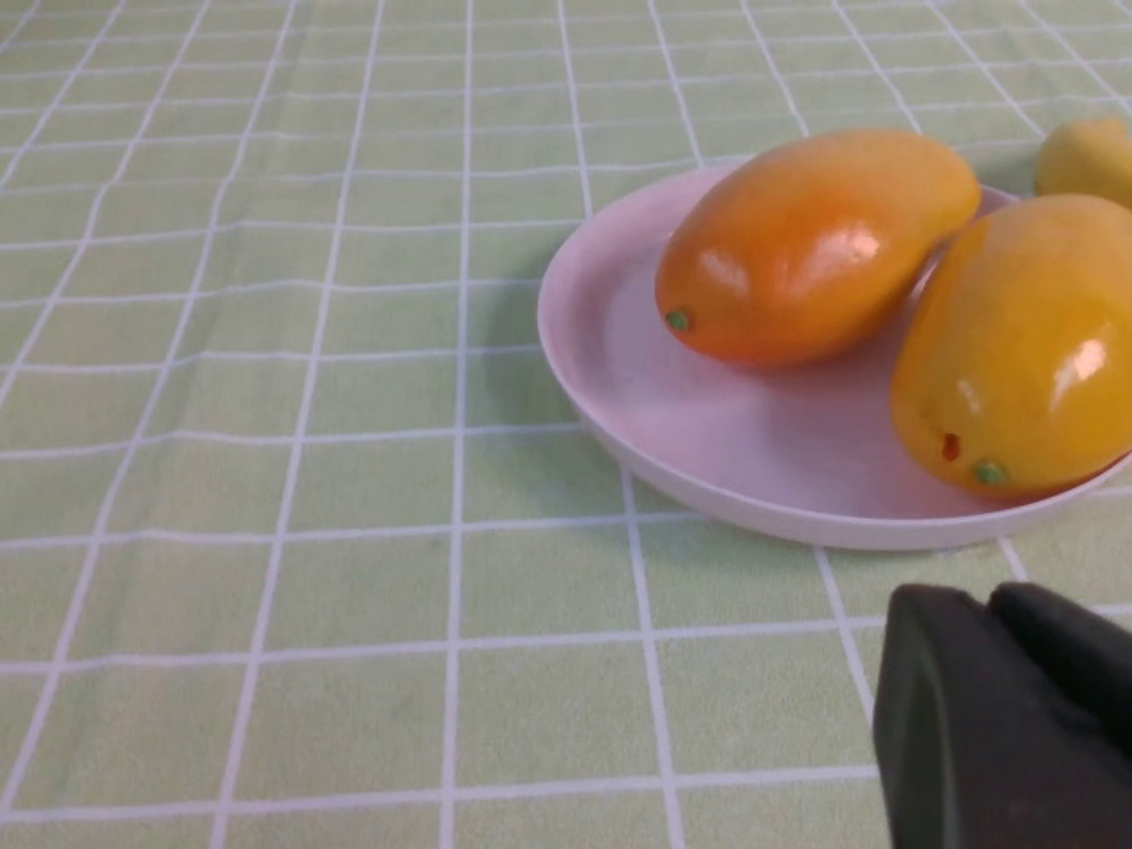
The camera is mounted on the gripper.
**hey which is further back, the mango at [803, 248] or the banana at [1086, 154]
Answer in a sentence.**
Out of the mango at [803, 248] and the banana at [1086, 154], the one further from the camera is the banana.

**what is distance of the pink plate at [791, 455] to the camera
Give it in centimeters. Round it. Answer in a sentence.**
The distance between the lens and the pink plate at [791, 455] is 31 centimeters.

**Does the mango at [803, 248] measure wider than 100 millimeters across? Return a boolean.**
false

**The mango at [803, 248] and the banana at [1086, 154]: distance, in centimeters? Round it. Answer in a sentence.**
Between the mango at [803, 248] and the banana at [1086, 154], the distance is 14 centimeters.

